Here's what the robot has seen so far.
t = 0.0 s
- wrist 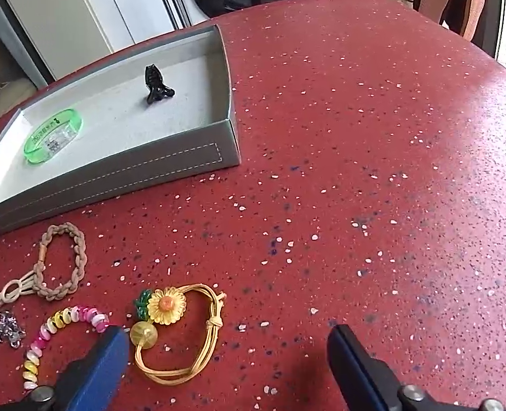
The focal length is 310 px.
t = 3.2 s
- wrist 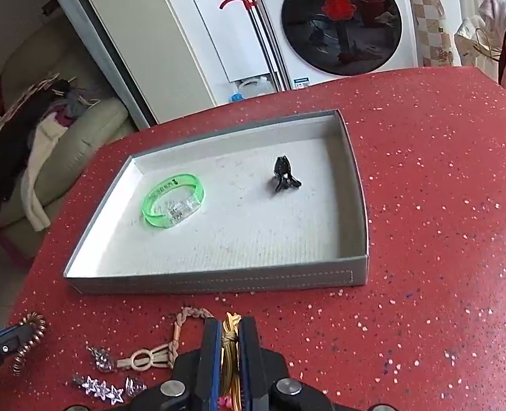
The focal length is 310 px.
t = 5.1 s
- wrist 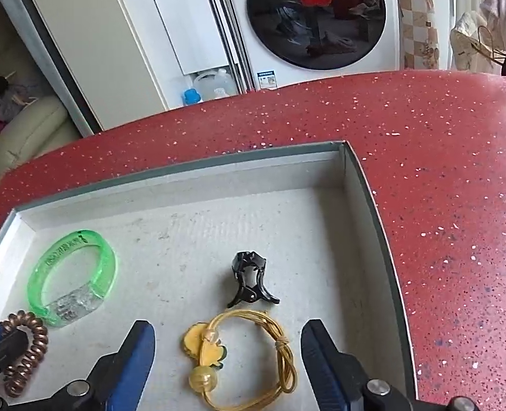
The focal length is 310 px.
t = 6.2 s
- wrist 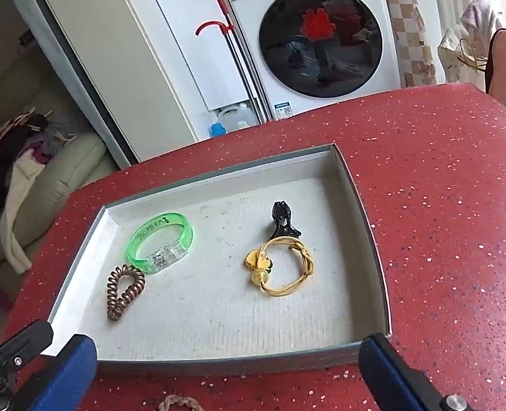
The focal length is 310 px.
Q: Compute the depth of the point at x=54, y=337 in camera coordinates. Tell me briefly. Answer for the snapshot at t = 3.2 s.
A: The point at x=54, y=337 is at a depth of 26.4 cm.
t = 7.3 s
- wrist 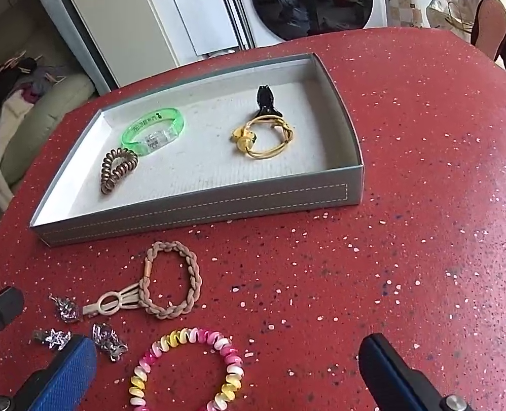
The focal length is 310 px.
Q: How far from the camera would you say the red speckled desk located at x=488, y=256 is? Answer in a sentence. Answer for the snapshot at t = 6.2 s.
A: The red speckled desk located at x=488, y=256 is at a depth of 19.4 cm.
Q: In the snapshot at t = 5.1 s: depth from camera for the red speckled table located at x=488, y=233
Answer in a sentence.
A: The range from the camera to the red speckled table located at x=488, y=233 is 15.9 cm.
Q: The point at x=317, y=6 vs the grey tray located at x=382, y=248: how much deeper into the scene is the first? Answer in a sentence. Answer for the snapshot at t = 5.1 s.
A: Subtracting the depth of the grey tray located at x=382, y=248 from that of the point at x=317, y=6 gives 77.9 cm.
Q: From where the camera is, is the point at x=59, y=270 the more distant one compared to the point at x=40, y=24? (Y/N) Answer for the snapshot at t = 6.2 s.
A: N
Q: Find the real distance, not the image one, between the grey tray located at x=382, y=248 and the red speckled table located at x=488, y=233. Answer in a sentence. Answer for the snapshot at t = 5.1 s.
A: A string stretched from the grey tray located at x=382, y=248 to the red speckled table located at x=488, y=233 would measure 9.9 cm.
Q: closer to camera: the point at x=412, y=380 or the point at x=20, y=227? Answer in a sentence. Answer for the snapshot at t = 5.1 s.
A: Of the point at x=412, y=380 and the point at x=20, y=227, the one in front from the camera's view is the point at x=412, y=380.
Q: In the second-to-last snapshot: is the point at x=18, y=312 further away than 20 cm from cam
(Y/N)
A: Y
